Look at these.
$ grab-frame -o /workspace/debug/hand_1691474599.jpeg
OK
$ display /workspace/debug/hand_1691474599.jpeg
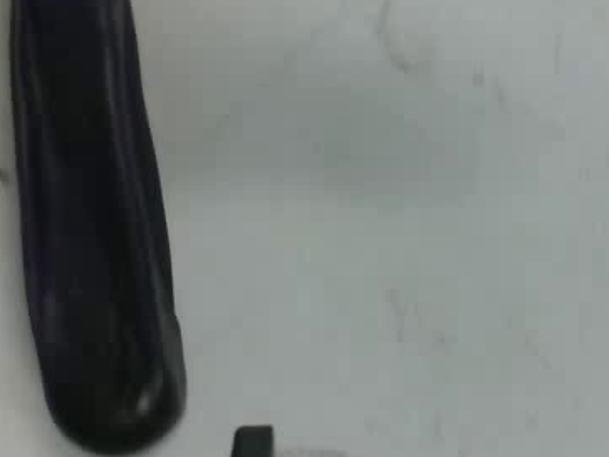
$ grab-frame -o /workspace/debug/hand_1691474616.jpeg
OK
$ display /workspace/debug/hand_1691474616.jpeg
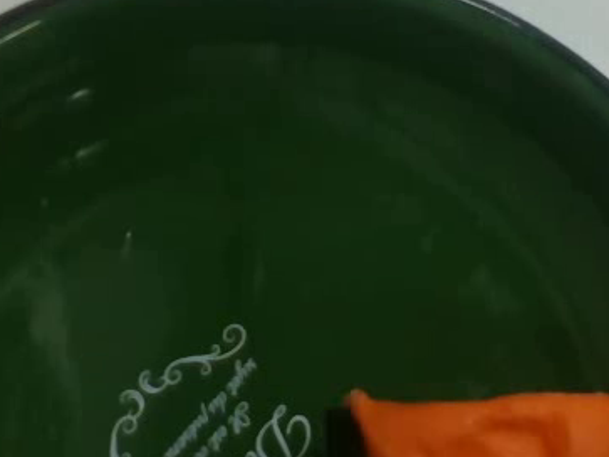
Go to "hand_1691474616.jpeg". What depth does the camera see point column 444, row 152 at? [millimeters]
Roughly 238 mm.
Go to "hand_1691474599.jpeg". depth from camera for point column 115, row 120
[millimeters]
Roughly 299 mm.
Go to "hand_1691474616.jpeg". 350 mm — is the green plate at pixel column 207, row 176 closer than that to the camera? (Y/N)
Y.
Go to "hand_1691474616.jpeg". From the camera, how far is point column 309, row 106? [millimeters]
Roughly 243 mm.
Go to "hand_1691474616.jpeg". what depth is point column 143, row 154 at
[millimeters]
Roughly 247 mm.
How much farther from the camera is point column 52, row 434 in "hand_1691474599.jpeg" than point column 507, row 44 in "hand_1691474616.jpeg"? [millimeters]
92 mm.
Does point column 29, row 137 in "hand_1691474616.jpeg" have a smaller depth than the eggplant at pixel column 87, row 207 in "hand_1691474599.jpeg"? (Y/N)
Y.
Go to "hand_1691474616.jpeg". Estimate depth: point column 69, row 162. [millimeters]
Roughly 245 mm.
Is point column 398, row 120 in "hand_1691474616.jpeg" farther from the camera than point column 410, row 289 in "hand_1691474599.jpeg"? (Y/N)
N.
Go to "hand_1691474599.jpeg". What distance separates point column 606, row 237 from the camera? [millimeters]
Roughly 312 mm.
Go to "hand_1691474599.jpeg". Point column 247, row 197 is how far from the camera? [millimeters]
Roughly 314 mm.
